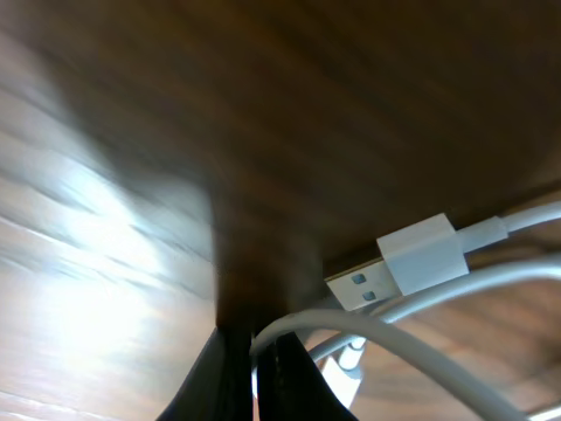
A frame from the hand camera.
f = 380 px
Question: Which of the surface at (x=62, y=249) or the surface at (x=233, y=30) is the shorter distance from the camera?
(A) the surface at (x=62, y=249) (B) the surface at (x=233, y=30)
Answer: B

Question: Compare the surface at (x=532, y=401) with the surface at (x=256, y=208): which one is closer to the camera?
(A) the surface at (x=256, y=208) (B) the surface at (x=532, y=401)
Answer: A

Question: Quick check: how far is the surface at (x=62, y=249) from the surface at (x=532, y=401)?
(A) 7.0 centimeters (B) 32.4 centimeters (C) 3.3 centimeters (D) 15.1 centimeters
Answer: D

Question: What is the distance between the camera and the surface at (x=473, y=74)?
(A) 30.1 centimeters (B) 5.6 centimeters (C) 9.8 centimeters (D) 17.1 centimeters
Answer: B

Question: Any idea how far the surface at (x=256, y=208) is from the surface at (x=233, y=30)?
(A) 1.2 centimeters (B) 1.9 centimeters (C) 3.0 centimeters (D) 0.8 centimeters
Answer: C

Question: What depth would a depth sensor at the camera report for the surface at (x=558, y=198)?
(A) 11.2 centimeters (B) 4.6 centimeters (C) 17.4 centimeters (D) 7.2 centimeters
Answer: D

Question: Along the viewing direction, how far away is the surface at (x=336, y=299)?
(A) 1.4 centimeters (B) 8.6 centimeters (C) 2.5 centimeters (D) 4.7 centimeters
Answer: B

